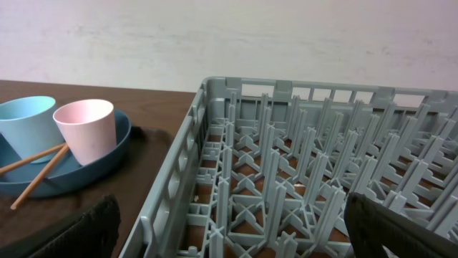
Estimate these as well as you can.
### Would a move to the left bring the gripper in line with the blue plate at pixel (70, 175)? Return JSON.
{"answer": true}

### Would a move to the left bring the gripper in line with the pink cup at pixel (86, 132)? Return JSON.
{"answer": true}

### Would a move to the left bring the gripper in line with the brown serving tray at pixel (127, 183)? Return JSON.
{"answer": true}

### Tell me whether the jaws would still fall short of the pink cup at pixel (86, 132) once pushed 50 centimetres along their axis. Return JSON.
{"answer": false}

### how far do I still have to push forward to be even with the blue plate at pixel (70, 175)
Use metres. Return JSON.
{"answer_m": 0.156}

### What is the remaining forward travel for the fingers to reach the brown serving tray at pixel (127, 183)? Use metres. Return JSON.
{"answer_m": 0.193}

